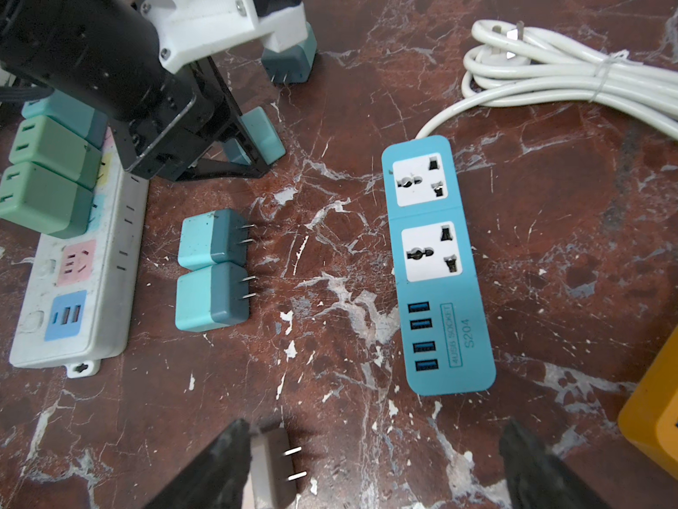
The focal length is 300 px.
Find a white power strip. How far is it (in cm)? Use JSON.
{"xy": [72, 331], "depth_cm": 22.8}
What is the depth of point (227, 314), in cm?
21.2
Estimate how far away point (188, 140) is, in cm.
18.6
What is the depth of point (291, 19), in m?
0.186
